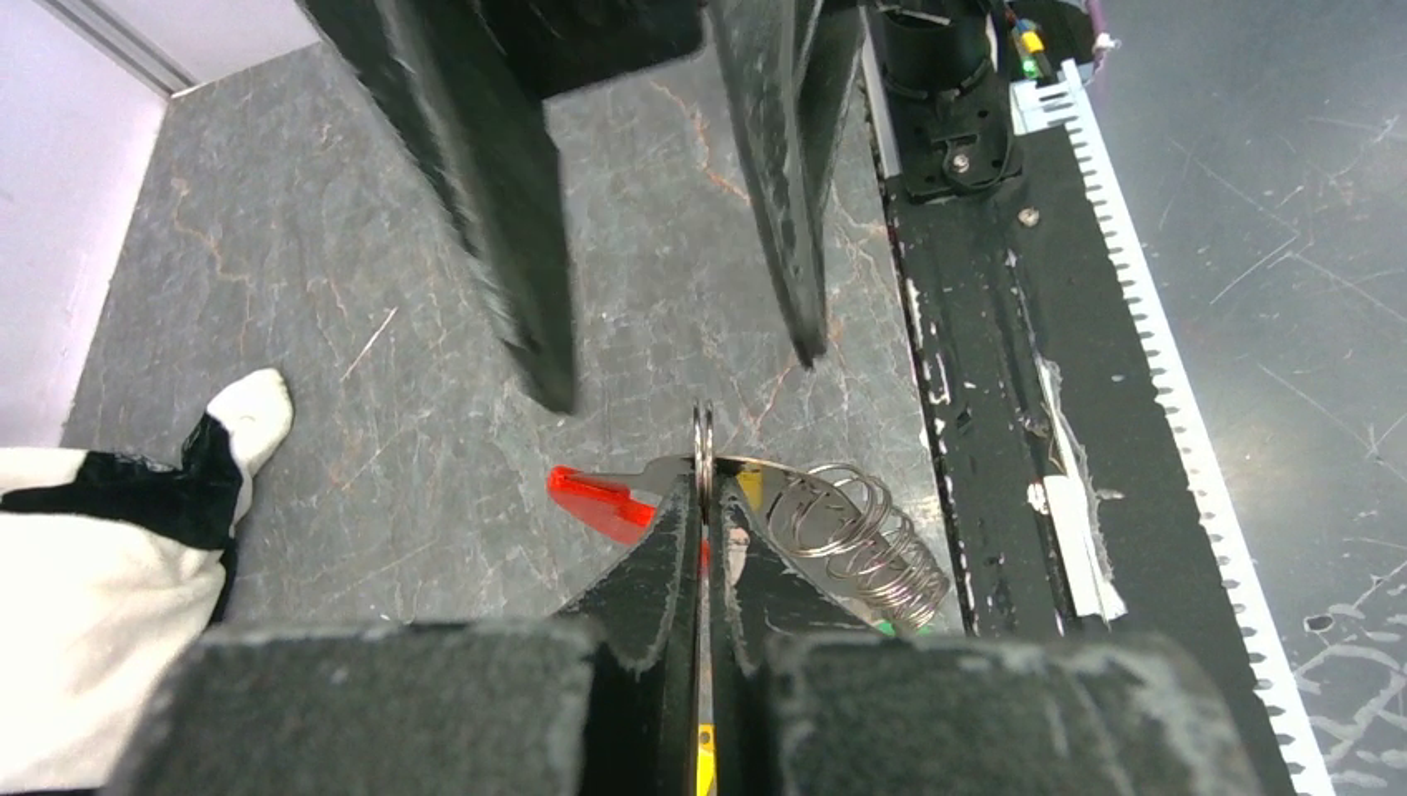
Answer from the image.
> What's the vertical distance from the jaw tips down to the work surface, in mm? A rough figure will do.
I'd estimate 253 millimeters.
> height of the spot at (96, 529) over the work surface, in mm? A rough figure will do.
It's 97 millimeters up.
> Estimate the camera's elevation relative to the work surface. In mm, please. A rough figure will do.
It's 391 millimeters up.
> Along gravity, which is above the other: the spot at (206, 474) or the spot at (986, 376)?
The spot at (206, 474) is higher.
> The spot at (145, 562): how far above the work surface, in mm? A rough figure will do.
It's 71 millimeters up.
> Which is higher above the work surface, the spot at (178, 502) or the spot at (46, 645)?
The spot at (46, 645) is higher.
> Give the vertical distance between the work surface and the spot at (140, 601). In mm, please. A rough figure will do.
It's 68 millimeters up.
